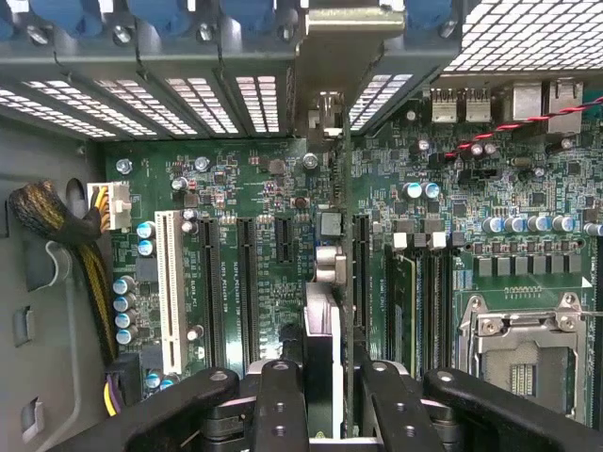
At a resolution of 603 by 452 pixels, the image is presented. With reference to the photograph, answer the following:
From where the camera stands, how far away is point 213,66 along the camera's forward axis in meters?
0.099

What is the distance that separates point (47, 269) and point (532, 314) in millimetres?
246

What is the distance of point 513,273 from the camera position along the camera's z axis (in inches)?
8.11

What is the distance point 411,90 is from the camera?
0.128 metres

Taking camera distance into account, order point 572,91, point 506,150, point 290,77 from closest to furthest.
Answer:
1. point 290,77
2. point 572,91
3. point 506,150

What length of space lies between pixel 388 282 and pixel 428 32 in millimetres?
138

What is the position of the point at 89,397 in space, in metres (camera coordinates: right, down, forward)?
(-0.108, 0.085, 0.187)

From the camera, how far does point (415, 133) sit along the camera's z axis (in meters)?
0.202

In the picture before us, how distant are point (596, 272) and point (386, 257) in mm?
124

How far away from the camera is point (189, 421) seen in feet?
0.297

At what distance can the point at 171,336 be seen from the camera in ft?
0.632

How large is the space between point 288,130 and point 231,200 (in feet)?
0.159

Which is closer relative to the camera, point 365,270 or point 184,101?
point 184,101

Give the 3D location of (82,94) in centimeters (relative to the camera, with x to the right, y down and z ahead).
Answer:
(-7.0, -4.4, 11.8)

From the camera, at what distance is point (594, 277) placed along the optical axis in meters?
0.212

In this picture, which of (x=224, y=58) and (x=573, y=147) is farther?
(x=573, y=147)

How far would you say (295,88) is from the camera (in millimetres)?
120

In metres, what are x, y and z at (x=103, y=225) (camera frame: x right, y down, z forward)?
(-0.091, -0.002, 0.170)

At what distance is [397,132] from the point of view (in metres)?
0.202

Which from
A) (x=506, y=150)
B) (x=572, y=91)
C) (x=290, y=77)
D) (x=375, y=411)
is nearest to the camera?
(x=375, y=411)

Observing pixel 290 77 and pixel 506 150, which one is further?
pixel 506 150

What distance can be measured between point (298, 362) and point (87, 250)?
0.121 m
